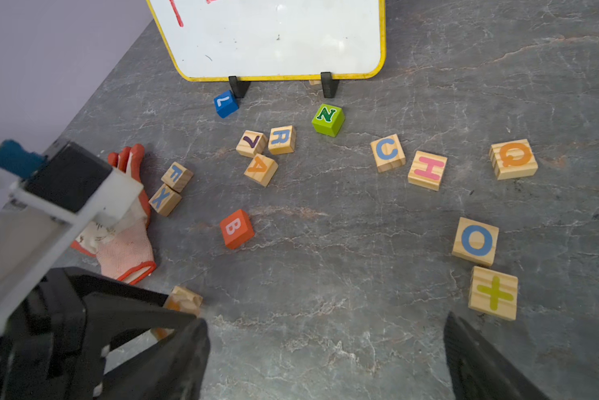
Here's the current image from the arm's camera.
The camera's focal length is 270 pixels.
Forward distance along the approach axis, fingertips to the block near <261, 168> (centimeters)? The block near <261, 168>: 23.6 cm.
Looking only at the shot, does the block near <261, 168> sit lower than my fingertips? No.
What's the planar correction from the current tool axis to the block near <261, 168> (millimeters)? Move 78 mm left and 47 mm down.
